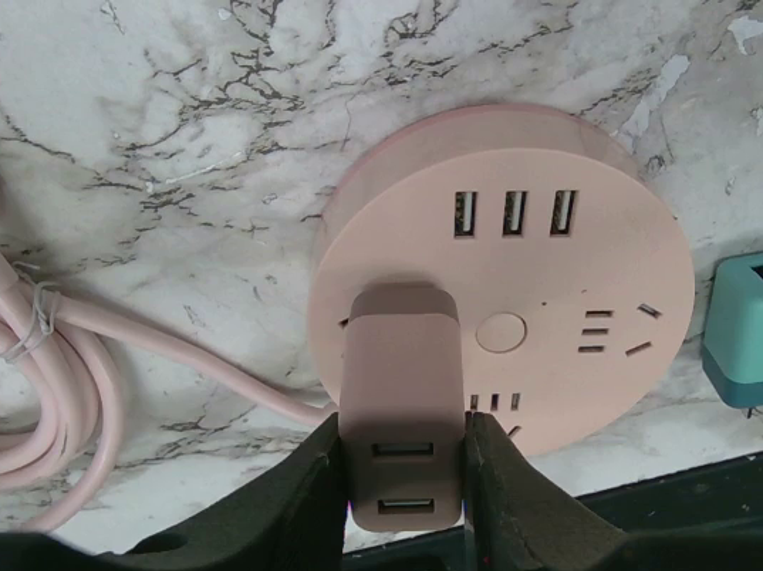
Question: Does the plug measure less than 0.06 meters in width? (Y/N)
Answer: Y

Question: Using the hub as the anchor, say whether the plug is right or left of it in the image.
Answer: left

